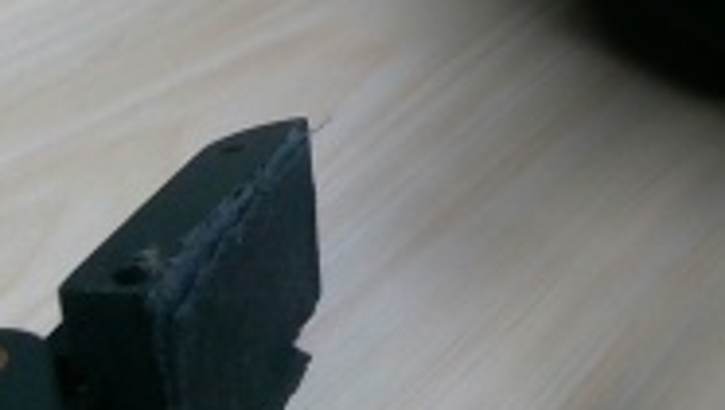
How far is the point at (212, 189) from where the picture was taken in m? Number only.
0.085

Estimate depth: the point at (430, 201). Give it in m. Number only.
0.202

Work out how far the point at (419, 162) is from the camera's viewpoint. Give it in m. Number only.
0.209

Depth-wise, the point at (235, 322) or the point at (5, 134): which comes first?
point at (235, 322)

